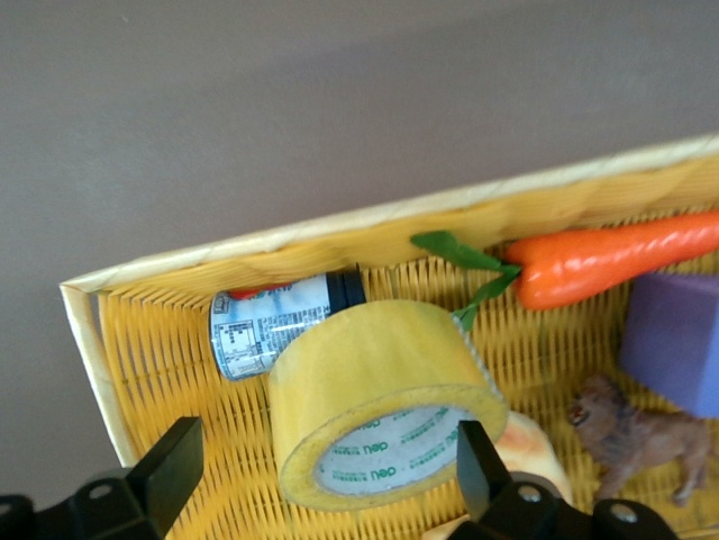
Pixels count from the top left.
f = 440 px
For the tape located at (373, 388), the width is 9.9 cm.
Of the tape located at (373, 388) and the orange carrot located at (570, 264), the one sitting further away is the orange carrot.
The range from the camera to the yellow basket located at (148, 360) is 21.4 cm.
